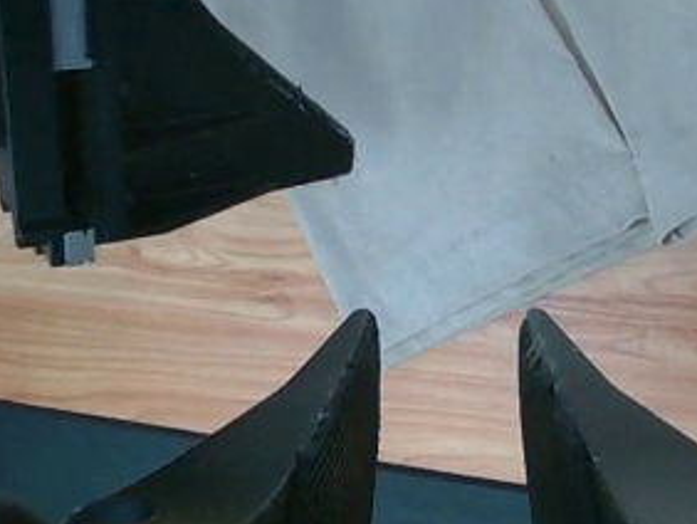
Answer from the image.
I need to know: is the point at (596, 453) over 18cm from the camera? no
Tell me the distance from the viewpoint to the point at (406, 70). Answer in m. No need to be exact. ~0.33m
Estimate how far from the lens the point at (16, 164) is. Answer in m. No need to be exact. ~0.22m
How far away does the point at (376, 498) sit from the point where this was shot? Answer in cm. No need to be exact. ~37cm
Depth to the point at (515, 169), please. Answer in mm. ~319mm
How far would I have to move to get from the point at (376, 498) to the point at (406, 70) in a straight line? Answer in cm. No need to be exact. ~16cm
